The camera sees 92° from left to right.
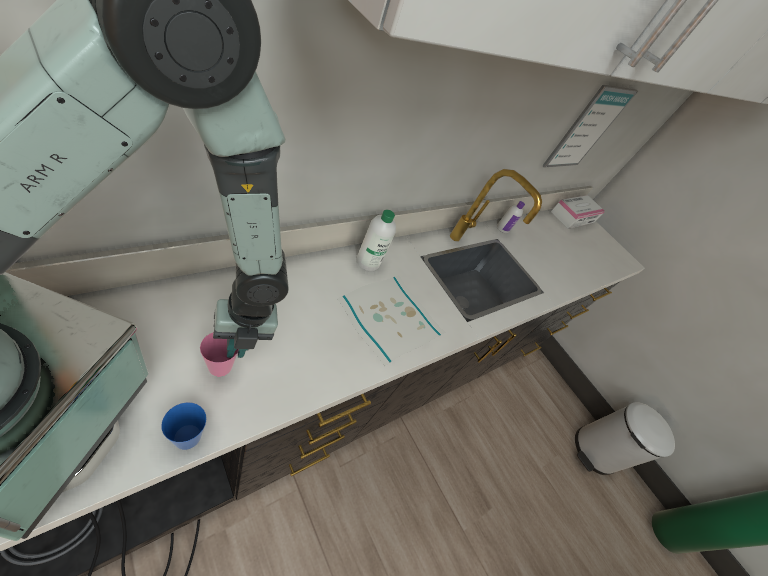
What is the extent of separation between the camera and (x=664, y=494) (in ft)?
6.266

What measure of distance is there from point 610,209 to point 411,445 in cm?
148.7

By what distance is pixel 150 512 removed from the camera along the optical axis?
120.0cm

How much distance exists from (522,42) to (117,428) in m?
0.817

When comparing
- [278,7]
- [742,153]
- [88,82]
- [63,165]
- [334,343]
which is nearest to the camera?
[88,82]

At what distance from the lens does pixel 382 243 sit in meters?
0.987

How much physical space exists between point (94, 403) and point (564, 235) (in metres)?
1.610

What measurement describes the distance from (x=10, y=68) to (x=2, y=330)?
1.074 feet

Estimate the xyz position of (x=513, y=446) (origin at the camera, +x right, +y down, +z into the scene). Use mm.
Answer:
(645, 790, 1859)

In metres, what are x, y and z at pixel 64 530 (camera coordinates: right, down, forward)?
(-0.952, 0.723, 1.112)

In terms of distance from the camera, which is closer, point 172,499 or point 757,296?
point 172,499

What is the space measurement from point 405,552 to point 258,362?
111.5 cm

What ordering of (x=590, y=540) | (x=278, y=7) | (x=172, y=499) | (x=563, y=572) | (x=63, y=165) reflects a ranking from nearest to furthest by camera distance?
(x=63, y=165)
(x=278, y=7)
(x=172, y=499)
(x=563, y=572)
(x=590, y=540)

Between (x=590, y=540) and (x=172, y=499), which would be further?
(x=590, y=540)

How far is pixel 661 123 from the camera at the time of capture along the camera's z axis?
1577mm

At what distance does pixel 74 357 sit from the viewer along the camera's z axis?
476mm

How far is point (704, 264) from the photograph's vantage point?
158.0 centimetres

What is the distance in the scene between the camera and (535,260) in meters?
1.382

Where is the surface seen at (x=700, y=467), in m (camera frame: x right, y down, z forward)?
(1.492, 0.846, 1.758)

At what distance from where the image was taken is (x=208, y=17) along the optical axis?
0.247 metres

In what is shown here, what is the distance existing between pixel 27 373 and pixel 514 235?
1397 mm

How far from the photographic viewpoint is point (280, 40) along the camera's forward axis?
0.595 m

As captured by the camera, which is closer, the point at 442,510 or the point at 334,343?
the point at 334,343
